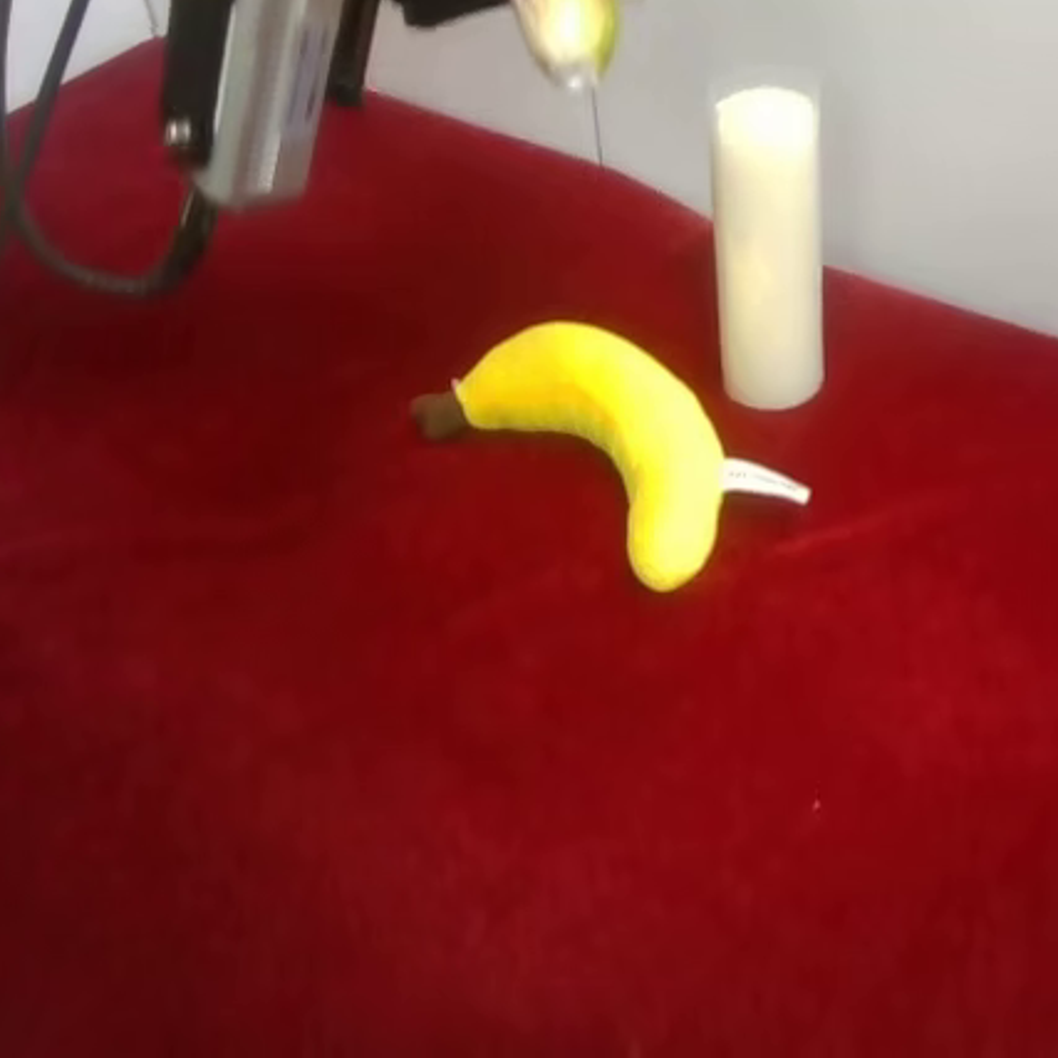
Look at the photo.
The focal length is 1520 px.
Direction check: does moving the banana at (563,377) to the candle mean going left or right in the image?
Right

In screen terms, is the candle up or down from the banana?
Up

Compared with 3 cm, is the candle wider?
Yes

